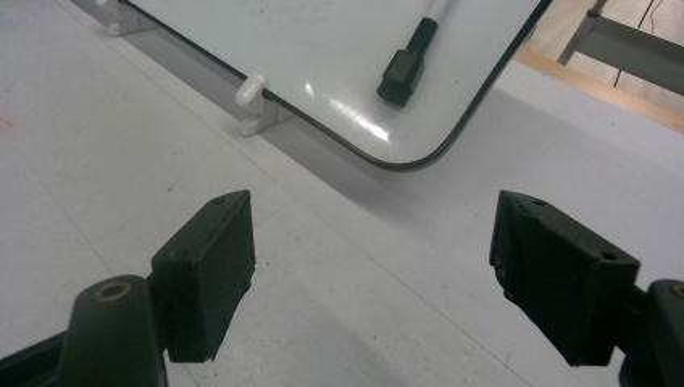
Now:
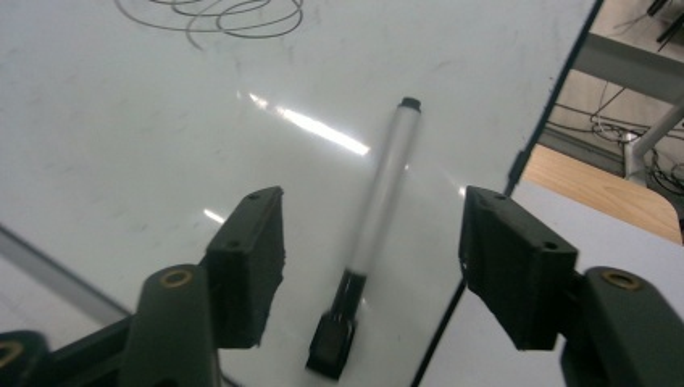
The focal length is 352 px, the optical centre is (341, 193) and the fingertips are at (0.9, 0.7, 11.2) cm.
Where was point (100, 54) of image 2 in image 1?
out of view
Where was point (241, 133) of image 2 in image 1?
out of view
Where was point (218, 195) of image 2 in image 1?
out of view
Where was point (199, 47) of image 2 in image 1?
out of view
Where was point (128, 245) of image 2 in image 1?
[246, 25]
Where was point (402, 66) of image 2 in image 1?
out of view
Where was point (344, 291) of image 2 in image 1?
[419, 33]
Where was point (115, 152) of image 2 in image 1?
out of view
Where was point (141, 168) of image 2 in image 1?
out of view
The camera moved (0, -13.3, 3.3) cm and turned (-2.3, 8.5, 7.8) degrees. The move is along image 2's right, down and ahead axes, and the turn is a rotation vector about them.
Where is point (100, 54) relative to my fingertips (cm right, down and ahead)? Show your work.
Same point in image 1: out of view, so can't triangulate
Depth by eye ≈ 19.0 cm
Right of the camera = (x - centre x) × depth / focal length = (100 - 341) × 19.0 / 352 = -13.0 cm
Down from the camera = (y - centre y) × depth / focal length = (54 - 193) × 19.0 / 352 = -7.5 cm
From the fingertips = (right, down, depth) - fingertips = (-13.0, -7.5, 19.0) - (0.9, 0.7, 11.2) = (-13.9, -8.2, 7.8) cm
Is that point where the fingertips would close? no
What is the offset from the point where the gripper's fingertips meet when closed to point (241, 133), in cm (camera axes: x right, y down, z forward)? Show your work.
Same point in image 1: out of view, so can't triangulate
Depth by eye ≈ 16.9 cm
Right of the camera = (x - centre x) × depth / focal length = (241 - 341) × 16.9 / 352 = -4.8 cm
Down from the camera = (y - centre y) × depth / focal length = (133 - 193) × 16.9 / 352 = -2.9 cm
From the fingertips = (right, down, depth) - fingertips = (-4.8, -2.9, 16.9) - (0.9, 0.7, 11.2) = (-5.7, -3.6, 5.7) cm
Is that point where the fingertips would close? no
